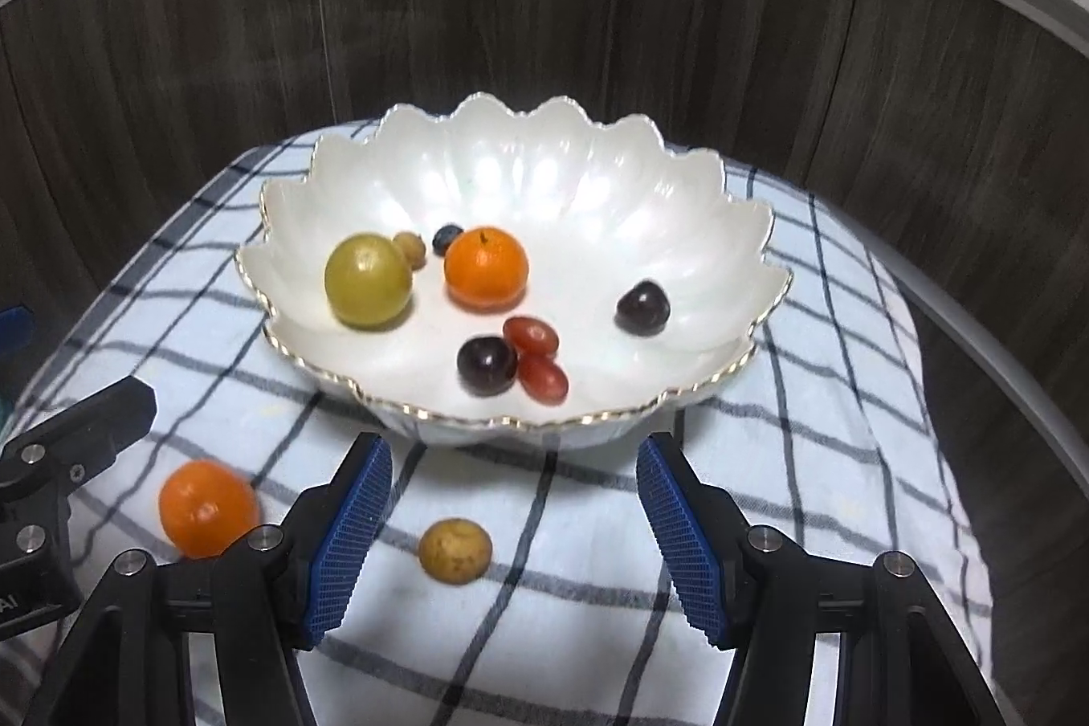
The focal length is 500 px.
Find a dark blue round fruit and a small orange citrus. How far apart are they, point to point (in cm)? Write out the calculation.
Dark blue round fruit: at (487, 360), depth ~ 22.3 cm
Small orange citrus: at (487, 266), depth ~ 25.6 cm
Offset in the image plane ~ 4.6 cm
Depth offset = 25.6 - 22.3 = 3.3 cm
Distance = sqrt(offset in the image plane**2 + depth offset**2) = sqrt(4.6**2 + 3.3**2) = 5.7 cm
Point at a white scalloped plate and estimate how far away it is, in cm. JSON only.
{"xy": [607, 212], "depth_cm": 33.4}
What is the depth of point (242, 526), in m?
0.161
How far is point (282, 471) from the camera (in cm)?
20.2
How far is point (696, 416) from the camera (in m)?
0.231
